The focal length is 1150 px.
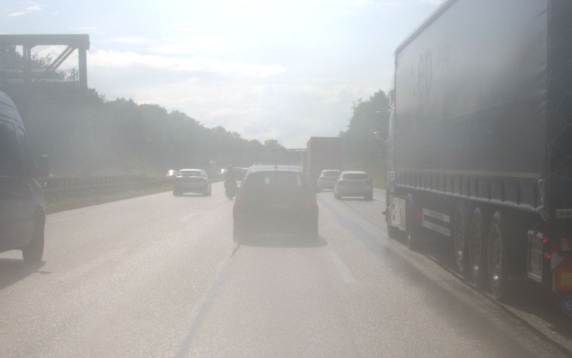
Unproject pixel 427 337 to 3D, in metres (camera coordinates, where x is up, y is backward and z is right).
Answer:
(-1.48, -10.80, 1.33)

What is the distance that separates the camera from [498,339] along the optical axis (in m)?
10.4

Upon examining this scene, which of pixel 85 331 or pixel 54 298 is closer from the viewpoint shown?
pixel 85 331

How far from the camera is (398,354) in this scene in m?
9.75

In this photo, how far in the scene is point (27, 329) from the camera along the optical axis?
11.0 metres

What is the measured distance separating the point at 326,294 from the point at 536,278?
422 centimetres

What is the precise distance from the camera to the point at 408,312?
12.7m

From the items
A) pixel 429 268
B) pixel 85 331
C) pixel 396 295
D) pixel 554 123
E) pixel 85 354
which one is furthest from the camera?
pixel 429 268

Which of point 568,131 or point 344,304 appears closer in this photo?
point 568,131

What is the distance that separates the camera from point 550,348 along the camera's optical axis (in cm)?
1001

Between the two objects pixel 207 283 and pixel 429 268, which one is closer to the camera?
pixel 207 283

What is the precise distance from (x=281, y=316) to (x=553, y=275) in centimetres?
328

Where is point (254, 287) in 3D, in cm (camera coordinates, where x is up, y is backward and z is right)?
(-141, -1505, -41)

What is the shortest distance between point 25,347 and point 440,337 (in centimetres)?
370

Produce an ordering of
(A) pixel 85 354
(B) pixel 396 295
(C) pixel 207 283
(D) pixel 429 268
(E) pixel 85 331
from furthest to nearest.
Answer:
(D) pixel 429 268
(C) pixel 207 283
(B) pixel 396 295
(E) pixel 85 331
(A) pixel 85 354

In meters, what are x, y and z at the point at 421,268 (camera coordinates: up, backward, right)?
(-1.42, -18.28, 2.16)

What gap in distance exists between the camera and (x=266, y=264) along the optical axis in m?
18.7

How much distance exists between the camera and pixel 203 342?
10.2 meters

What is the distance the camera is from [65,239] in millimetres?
24357

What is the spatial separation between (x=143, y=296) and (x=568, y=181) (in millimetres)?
5986

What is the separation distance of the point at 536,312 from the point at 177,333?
10.9 ft

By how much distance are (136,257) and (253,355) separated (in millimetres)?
10396

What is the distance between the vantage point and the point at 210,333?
10868mm
